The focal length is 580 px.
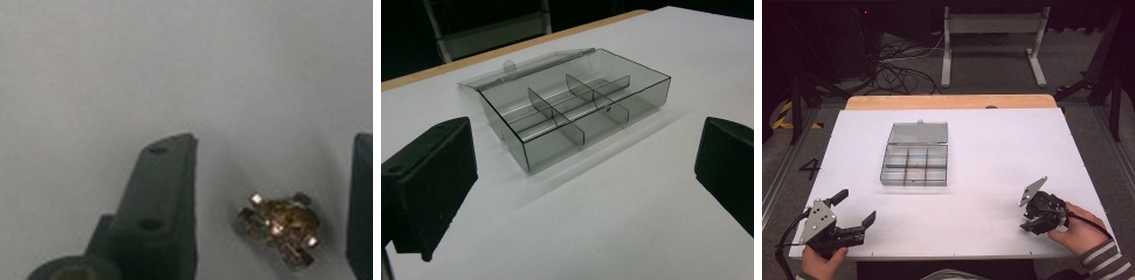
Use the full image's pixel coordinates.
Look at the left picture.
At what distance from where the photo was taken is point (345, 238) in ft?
0.375

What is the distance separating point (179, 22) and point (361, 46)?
1.43 inches

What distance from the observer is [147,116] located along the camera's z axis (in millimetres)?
116

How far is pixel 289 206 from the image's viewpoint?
109mm

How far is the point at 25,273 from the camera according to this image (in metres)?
0.117

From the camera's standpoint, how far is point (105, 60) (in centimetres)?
11.6

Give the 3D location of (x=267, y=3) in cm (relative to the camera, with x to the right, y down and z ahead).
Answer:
(1.6, -2.7, 11.5)

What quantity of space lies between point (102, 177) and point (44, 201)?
13 mm

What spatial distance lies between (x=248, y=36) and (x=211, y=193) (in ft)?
0.105

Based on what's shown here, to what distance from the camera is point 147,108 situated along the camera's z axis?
4.56 inches

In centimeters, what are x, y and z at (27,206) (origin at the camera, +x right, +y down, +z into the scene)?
(-3.1, 1.3, 11.7)

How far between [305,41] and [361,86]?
0.047ft

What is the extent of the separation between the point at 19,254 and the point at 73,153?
2.3 centimetres

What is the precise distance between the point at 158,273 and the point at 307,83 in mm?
59

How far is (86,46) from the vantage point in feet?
0.382

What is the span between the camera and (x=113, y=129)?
0.381 feet

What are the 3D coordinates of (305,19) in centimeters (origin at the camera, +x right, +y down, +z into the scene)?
(2.4, -2.4, 11.4)

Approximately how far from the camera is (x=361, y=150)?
8.8cm
